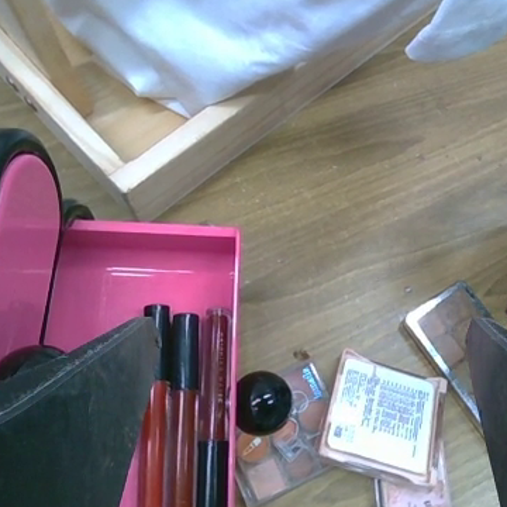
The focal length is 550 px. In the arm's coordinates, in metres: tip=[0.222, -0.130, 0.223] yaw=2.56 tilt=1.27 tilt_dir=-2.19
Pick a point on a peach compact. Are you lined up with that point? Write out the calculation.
Peach compact: pixel (276, 462)
Going straight down, the gripper lands at: (294, 399)
Gap right in the picture ~ -0.007 m
Gap up in the picture ~ -0.025 m
Picture right, in the arm's axes = (cos(yaw), sin(yaw)) = (cos(2.56), sin(2.56)) = (-0.836, 0.549)
Picture up, in the arm's axes = (-sin(yaw), cos(yaw)) = (-0.549, -0.836)
Move = gap right * picture right + gap up * picture up = -0.007 * (-0.836, 0.549) + (-0.025) * (-0.549, -0.836) = (0.020, 0.017) m
Goal = tip + move = (0.222, -0.130) + (0.020, 0.017) = (0.242, -0.113) m
Length of the move = sqrt(0.020**2 + 0.017**2) = 0.026 m
Lined up (within 0.02 m)? 0.026 >= 0.02, so no
